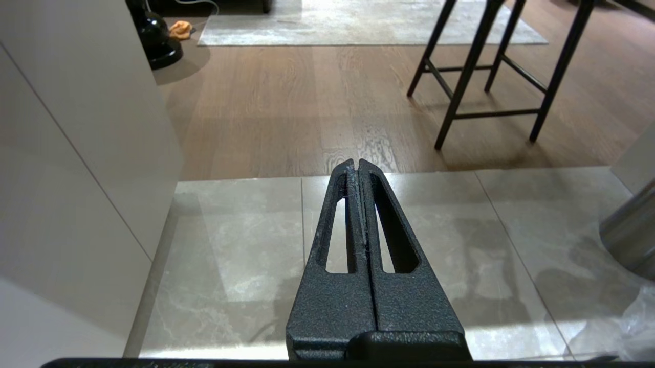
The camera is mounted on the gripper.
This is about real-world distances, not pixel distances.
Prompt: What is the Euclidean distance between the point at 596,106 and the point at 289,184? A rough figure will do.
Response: They're about 59 inches apart.

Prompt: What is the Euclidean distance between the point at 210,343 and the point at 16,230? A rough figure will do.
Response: They're about 20 inches apart.

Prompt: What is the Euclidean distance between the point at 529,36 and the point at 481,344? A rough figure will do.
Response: They're about 82 inches apart.

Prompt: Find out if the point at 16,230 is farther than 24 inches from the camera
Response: no

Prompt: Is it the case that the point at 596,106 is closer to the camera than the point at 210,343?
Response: no

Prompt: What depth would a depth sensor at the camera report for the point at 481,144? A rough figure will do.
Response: Looks like 53 inches.

